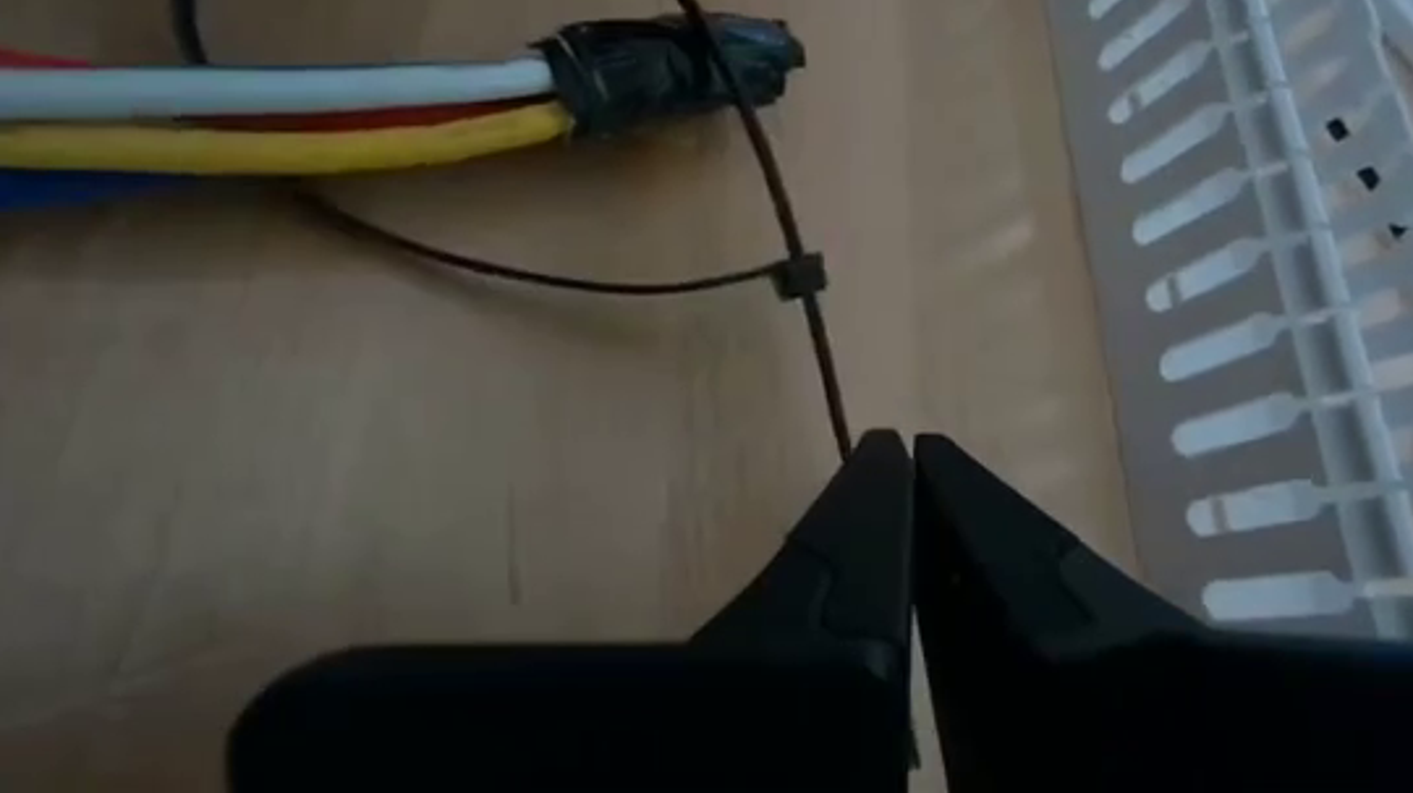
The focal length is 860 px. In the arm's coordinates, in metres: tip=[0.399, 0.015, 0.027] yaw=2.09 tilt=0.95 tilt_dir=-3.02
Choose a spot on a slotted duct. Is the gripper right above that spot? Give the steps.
Slotted duct: pixel (1283, 244)
Where the gripper would land: (791, 521)
Error right in the picture ≈ 0.081 m
Error up in the picture ≈ 0.053 m
Picture right, in the arm's axes = (cos(yaw), sin(yaw)) = (cos(2.09), sin(2.09)) = (-0.496, 0.868)
Picture up, in the arm's axes = (-sin(yaw), cos(yaw)) = (-0.868, -0.496)
Move = error right · picture right + error up · picture up = 0.081 · (-0.496, 0.868) + 0.053 · (-0.868, -0.496) = (-0.086, 0.044) m
Goal = tip + move = (0.399, 0.015) + (-0.086, 0.044) = (0.313, 0.059) m
Distance to move = √((-0.086)² + 0.044²) = 0.097 m
Lined up (within 0.02 m)? 0.097 ≥ 0.02, so no
